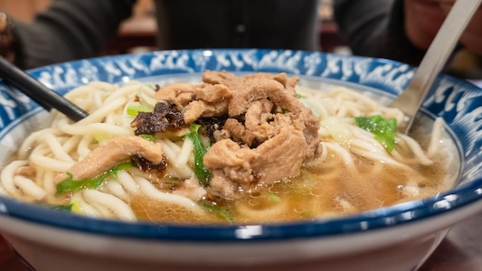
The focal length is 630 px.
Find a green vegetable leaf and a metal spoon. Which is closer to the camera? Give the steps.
Green vegetable leaf: at (88, 182), depth ≈ 21.7 cm
Metal spoon: at (442, 46), depth ≈ 25.1 cm
Compare the depths: 21.7 < 25.1
Closer to the camera: green vegetable leaf
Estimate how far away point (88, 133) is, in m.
0.247
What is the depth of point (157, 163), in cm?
22.1
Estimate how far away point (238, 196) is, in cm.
21.2
